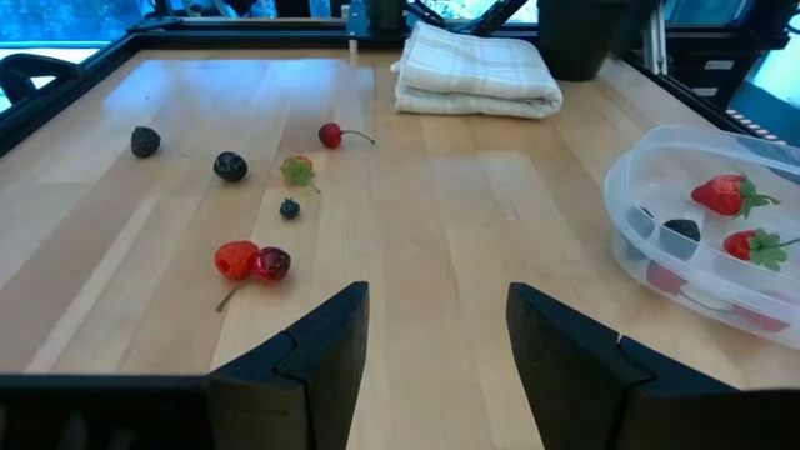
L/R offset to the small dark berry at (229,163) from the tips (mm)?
That's 152 millimetres to the left.
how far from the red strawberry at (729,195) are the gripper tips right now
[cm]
My estimate: 30.7 centimetres.
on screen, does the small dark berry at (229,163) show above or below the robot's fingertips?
In the image, the small dark berry at (229,163) is above the robot's fingertips.
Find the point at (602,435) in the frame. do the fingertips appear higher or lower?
In the frame, the fingertips appear higher than the point at (602,435).
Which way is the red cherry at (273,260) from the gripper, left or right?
Left, I think.
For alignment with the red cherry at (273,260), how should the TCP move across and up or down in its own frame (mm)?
You'd move 90 millimetres to the left and 47 millimetres down.
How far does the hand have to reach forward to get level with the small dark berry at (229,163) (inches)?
8.9 inches from the fingertips.
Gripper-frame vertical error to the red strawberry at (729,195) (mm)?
You'd move 24 millimetres down.
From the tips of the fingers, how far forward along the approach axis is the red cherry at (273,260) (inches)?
Looks like 5.1 inches.
